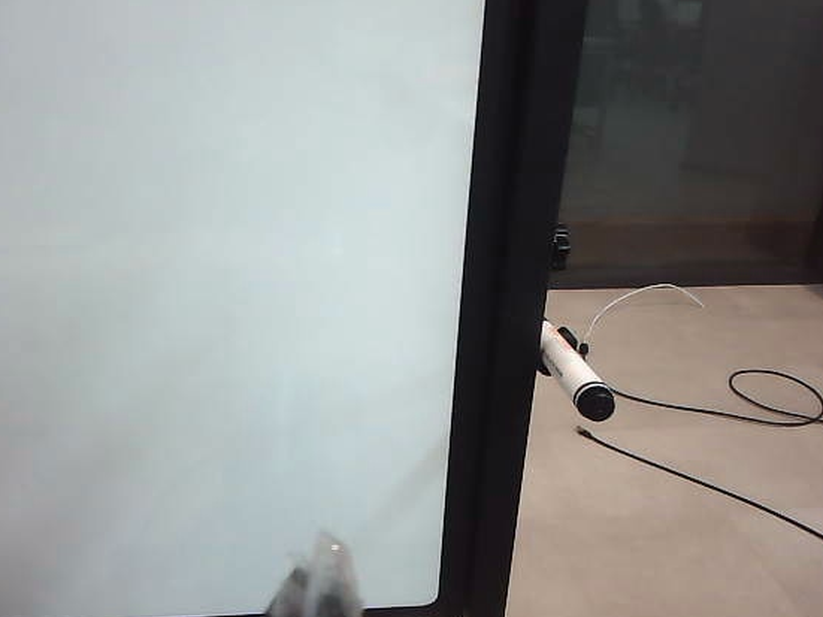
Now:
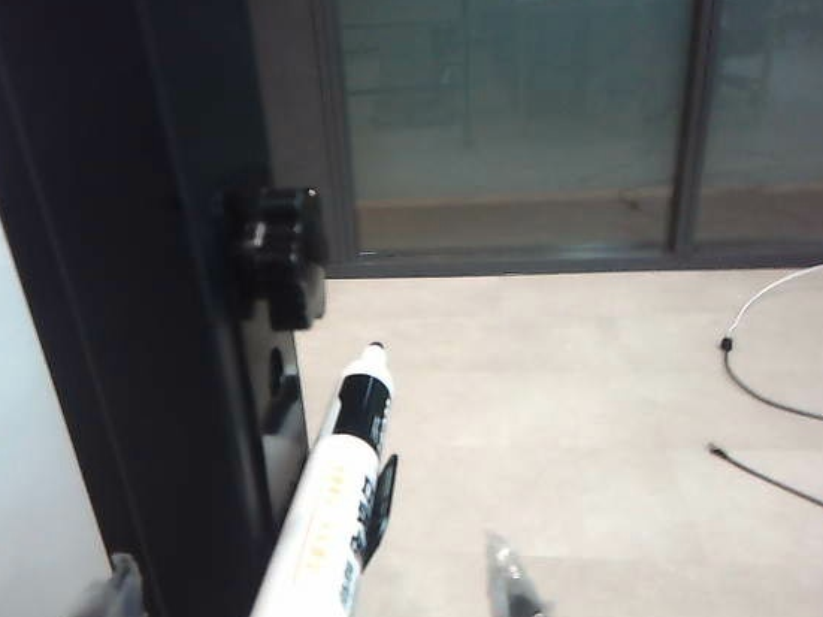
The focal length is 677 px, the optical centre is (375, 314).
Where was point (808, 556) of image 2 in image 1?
[657, 507]
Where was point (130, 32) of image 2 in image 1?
[554, 171]
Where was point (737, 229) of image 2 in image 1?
[584, 254]
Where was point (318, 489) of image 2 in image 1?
[545, 324]
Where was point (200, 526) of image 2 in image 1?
[521, 330]
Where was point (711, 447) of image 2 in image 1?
[579, 429]
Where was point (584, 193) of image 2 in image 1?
hidden
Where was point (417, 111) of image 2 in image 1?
hidden
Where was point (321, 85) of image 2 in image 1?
hidden
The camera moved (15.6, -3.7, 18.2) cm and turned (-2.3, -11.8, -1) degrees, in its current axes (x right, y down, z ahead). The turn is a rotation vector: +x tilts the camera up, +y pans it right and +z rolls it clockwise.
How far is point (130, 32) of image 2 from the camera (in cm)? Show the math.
In image 1: (554, 171)
Lens distortion: small
Corrected for the turn = (554, 171) rotated by (2.3, 11.8, 1) degrees = (720, 134)
Shift in x = 720 - 130 = 590 px
Pixels from centre = 720 - 375 = 345 px
Depth = (focal length * move right - pixels from centre * move ahead) / shift = (677 * 15.6 - 345 * 18.2) / 590 = (10561.2 - 6279) / 590 = 4282.2 / 590 = 7.3 cm
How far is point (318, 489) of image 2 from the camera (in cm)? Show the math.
In image 1: (545, 324)
Lens distortion: small
Corrected for the turn = (545, 324) rotated by (2.3, 11.8, 1) degrees = (704, 301)
Shift in x = 704 - 318 = 386 px
Pixels from centre = 704 - 375 = 329 px
Depth = (focal length * move right - pixels from centre * move ahead) / shift = (677 * 15.6 - 329 * 18.2) / 386 = (10561.2 - 5987.8) / 386 = 4573.4 / 386 = 11.8 cm
